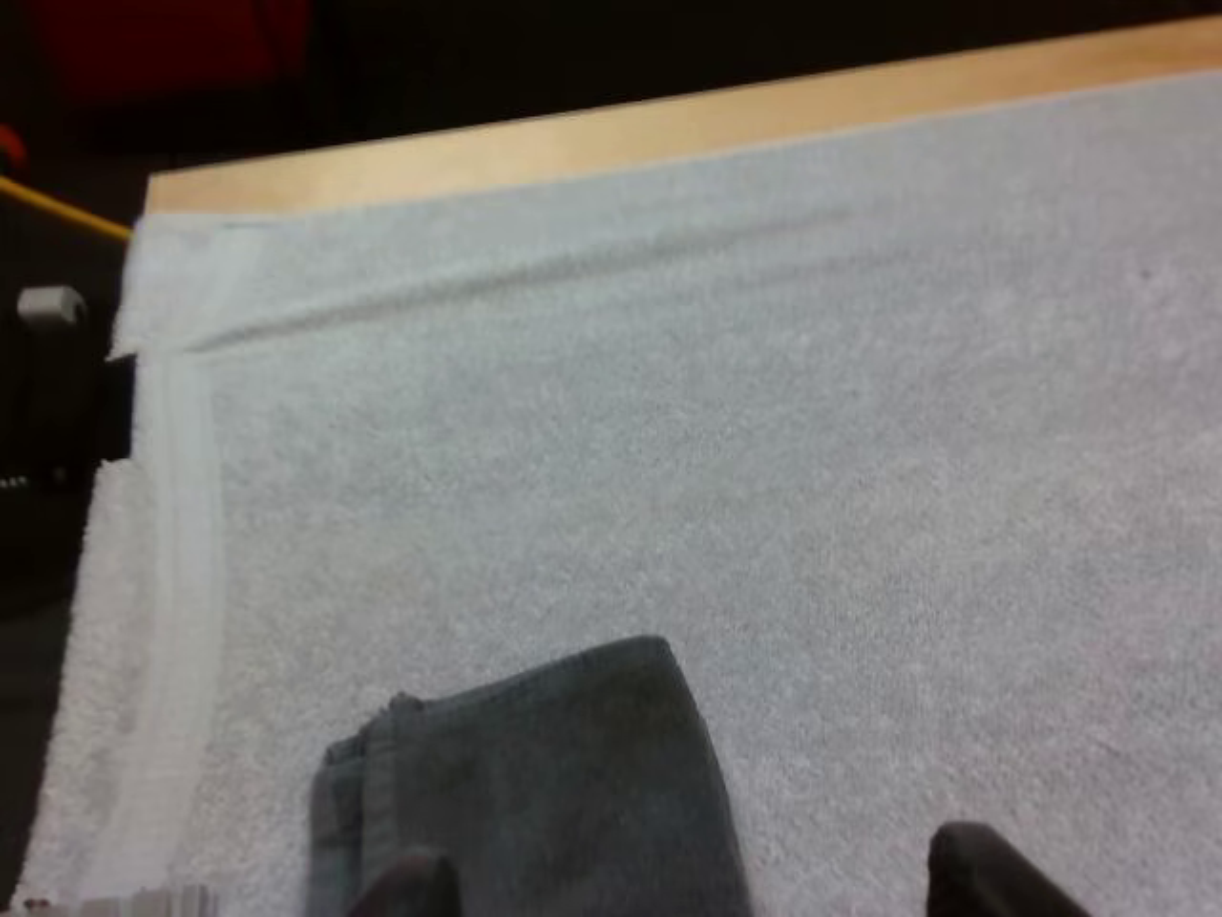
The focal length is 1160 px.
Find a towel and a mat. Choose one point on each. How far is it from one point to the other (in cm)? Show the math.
Towel: pixel (545, 772), depth ~ 40.2 cm
Mat: pixel (178, 574), depth ~ 46.6 cm
Difference in the image plane ~ 16.4 cm
Depth difference = 46.6 - 40.2 = 6.4 cm
Total distance = sqrt(difference in the image plane**2 + depth difference**2) = sqrt(16.4**2 + 6.4**2) = 17.6 cm
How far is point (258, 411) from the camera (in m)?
0.495
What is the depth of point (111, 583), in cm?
46.0
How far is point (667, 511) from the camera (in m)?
0.467
